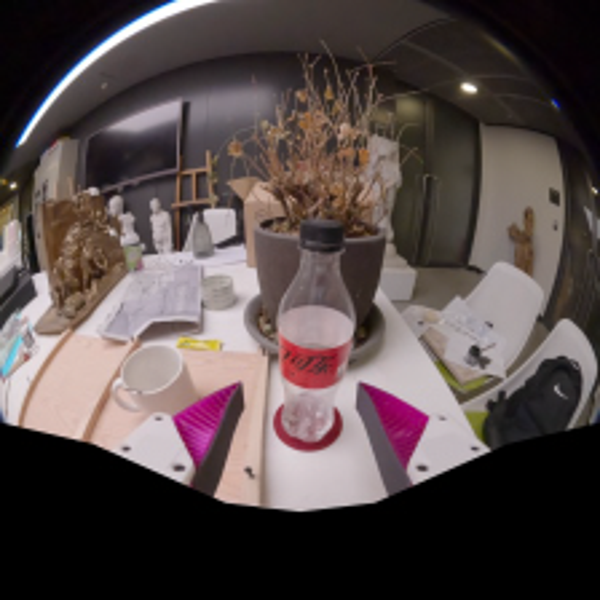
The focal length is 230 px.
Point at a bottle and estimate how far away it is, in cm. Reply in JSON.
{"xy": [314, 317], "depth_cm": 15.8}
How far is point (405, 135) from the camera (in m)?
2.131
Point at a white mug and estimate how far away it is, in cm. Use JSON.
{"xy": [154, 379], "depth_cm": 27.0}
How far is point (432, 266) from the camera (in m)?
3.050
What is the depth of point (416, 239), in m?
2.834
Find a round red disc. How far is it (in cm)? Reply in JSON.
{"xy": [306, 445], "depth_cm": 24.2}
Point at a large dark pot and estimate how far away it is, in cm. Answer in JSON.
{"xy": [277, 255], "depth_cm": 31.7}
